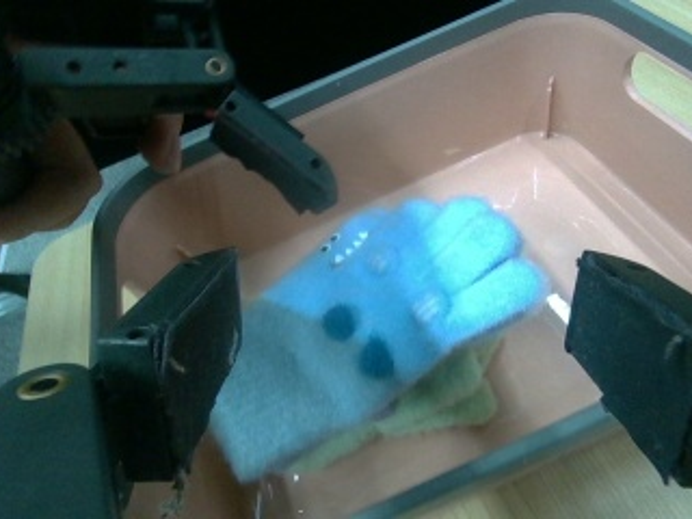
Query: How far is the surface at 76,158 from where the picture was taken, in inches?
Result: 6.3 inches
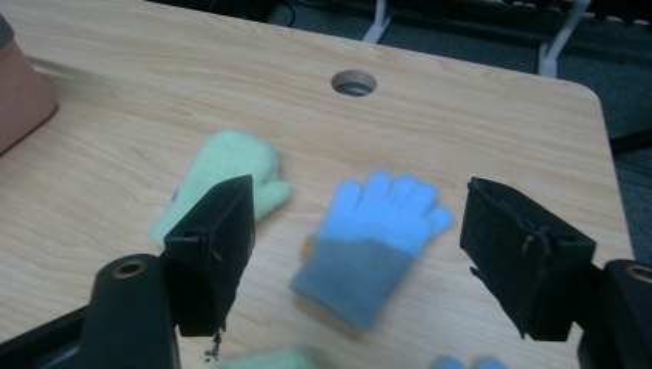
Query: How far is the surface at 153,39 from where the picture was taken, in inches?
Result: 16.6 inches
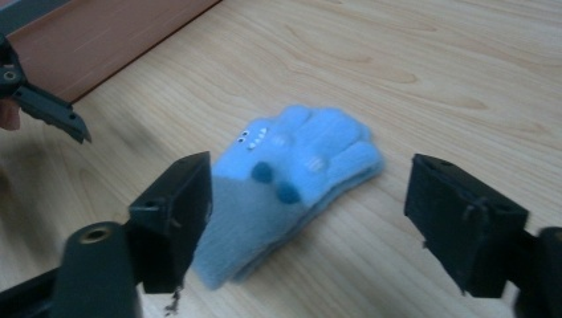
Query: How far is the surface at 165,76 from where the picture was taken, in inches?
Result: 10.9 inches
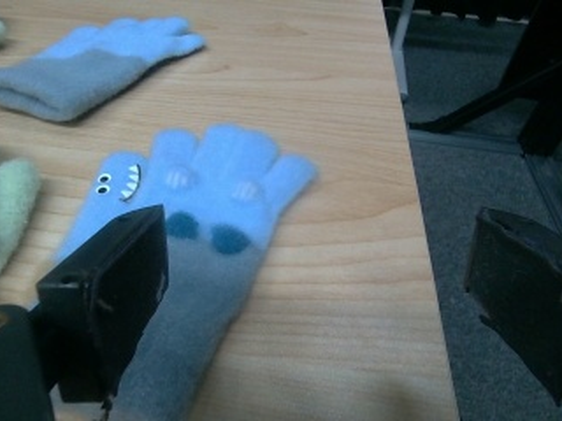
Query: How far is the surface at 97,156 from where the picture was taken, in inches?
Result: 7.0 inches
